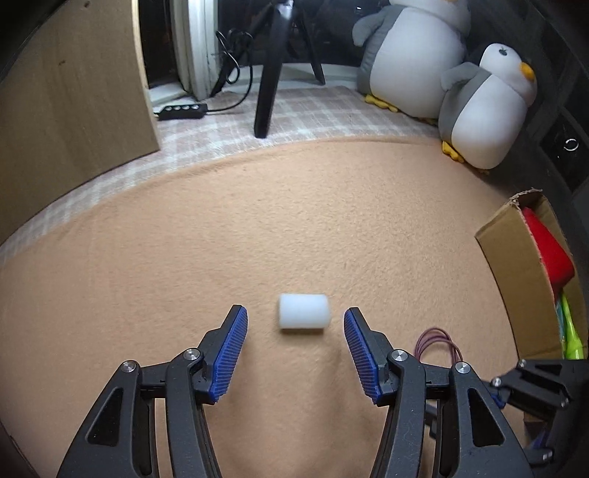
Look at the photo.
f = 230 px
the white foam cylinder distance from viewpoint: 13 centimetres
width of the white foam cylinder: 2 centimetres
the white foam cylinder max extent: 3 centimetres
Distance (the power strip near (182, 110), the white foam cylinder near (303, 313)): 27 centimetres
